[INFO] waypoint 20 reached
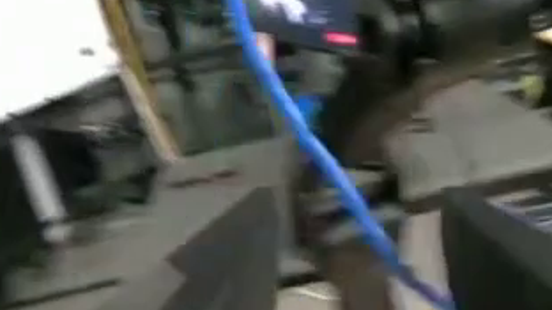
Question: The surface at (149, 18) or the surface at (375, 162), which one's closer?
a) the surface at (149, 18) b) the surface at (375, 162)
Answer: b) the surface at (375, 162)

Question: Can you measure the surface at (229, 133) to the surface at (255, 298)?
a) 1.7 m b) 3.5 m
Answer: b) 3.5 m

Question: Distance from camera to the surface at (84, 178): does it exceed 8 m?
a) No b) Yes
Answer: a) No

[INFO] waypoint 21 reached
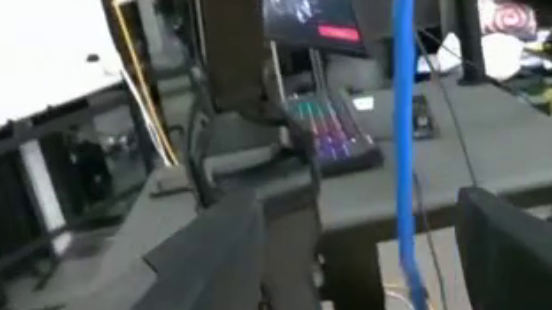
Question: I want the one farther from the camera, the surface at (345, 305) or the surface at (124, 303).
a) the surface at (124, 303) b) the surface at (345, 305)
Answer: b) the surface at (345, 305)

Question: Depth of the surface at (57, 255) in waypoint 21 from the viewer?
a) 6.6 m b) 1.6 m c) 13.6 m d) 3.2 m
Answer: d) 3.2 m

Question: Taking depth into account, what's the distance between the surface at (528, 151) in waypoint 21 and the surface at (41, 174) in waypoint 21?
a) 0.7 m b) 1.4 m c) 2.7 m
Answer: c) 2.7 m

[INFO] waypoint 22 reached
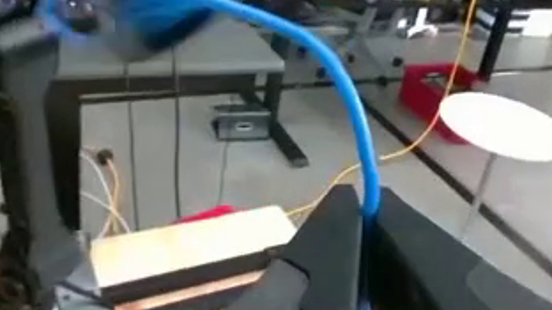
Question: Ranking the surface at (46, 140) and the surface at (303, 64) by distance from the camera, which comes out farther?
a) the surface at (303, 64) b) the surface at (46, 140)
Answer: a) the surface at (303, 64)

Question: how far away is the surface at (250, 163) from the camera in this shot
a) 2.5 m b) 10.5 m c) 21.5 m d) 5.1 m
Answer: a) 2.5 m

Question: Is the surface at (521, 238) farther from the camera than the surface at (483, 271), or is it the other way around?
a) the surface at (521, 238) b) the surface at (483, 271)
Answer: a) the surface at (521, 238)

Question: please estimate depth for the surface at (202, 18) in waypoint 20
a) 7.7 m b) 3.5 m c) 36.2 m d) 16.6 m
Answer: b) 3.5 m

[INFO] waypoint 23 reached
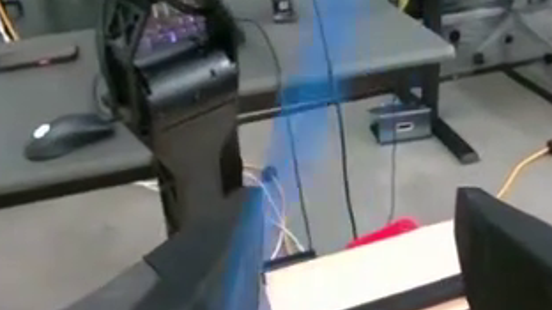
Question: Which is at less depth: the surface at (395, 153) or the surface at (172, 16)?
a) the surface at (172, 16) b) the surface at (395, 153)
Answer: a) the surface at (172, 16)

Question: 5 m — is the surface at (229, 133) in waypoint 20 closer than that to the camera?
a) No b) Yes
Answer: b) Yes

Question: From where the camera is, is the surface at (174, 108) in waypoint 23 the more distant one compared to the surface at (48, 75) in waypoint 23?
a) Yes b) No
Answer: b) No

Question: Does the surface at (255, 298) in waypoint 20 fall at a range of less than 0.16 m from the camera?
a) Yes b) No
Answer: a) Yes

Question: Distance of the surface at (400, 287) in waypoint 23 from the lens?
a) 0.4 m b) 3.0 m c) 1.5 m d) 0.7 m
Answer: d) 0.7 m

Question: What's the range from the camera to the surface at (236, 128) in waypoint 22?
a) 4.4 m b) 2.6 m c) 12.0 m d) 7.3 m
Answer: b) 2.6 m

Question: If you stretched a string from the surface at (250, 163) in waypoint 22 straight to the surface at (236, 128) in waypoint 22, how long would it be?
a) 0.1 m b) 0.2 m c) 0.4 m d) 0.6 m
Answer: b) 0.2 m

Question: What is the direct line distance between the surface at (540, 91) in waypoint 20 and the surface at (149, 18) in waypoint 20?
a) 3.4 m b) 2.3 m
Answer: b) 2.3 m

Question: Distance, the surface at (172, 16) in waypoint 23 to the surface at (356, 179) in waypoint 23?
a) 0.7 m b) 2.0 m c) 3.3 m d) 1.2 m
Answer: b) 2.0 m

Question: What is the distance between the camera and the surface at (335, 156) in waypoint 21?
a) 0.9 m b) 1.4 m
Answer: a) 0.9 m

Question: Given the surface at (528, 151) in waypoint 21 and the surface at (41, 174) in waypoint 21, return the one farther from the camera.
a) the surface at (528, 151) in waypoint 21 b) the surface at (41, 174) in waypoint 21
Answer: b) the surface at (41, 174) in waypoint 21

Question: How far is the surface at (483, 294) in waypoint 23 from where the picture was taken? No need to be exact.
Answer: 0.1 m

